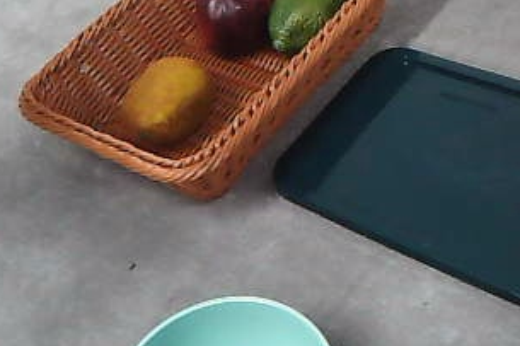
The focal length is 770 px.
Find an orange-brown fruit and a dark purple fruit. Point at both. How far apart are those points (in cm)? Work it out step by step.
Orange-brown fruit: pixel (166, 99), depth: about 53.3 cm
Dark purple fruit: pixel (234, 9), depth: about 57.8 cm
Gap in the image plane: about 8.7 cm
Depth gap = 57.8 - 53.3 = 4.5 cm
Total distance = sqrt(gap in the image plane^2 + depth gap^2) = sqrt(8.7^2 + 4.5^2) = 9.8 cm
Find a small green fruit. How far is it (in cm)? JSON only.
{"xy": [309, 5], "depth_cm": 56.5}
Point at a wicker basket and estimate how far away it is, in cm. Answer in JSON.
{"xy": [92, 84], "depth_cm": 60.0}
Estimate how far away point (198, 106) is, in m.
0.539
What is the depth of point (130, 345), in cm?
48.0
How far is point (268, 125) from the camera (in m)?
0.535
